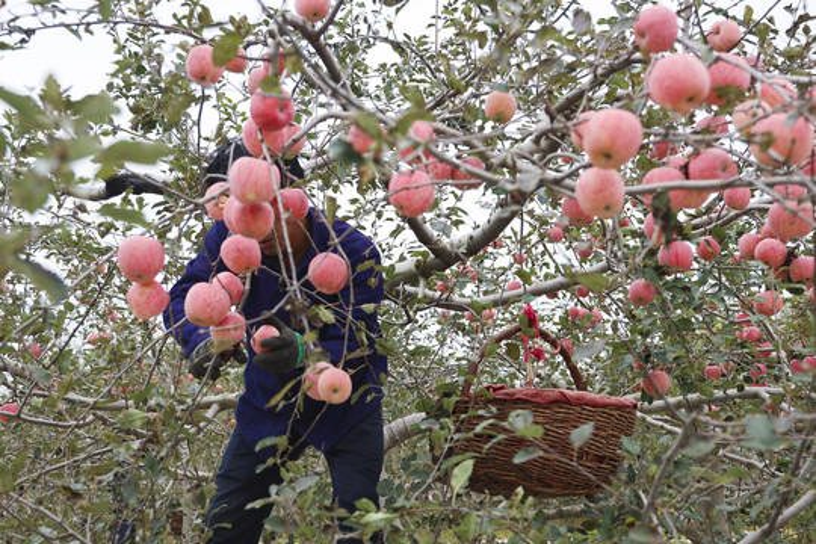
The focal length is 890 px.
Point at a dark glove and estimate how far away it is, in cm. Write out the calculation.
Location: (281, 349)
Endpoints: (278, 374), (283, 322)
Size in pixels = sqrt((283 - 278)**2 + (374 - 322)**2) = 52 px
Physical size ~ 11.0 cm
Depth = focal length * physical size / size in pixels = 890 * 11.0 / 52 = 188.3 cm
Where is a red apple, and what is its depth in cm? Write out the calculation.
Location: (679, 82)
Endpoints: (647, 80), (709, 83)
Size in pixels = sqrt((709 - 647)**2 + (83 - 80)**2) = 62 px
Physical size ~ 9.5 cm
Depth = focal length * physical size / size in pixels = 890 * 9.5 / 62 = 136.4 cm
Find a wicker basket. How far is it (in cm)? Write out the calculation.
Location: (553, 442)
Endpoints: (455, 429), (630, 434)
Size in pixels = sqrt((630 - 455)**2 + (434 - 429)**2) = 175 px
Physical size ~ 38.5 cm
Depth = focal length * physical size / size in pixels = 890 * 38.5 / 175 = 195.8 cm
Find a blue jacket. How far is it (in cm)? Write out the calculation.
Location: (330, 336)
Endpoints: (221, 221), (330, 448)
Size in pixels = sqrt((330 - 221)**2 + (448 - 221)**2) = 252 px
Physical size ~ 67.1 cm
Depth = focal length * physical size / size in pixels = 890 * 67.1 / 252 = 237.0 cm
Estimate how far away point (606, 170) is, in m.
1.355
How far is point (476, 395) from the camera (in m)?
1.988
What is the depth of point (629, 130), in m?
1.329
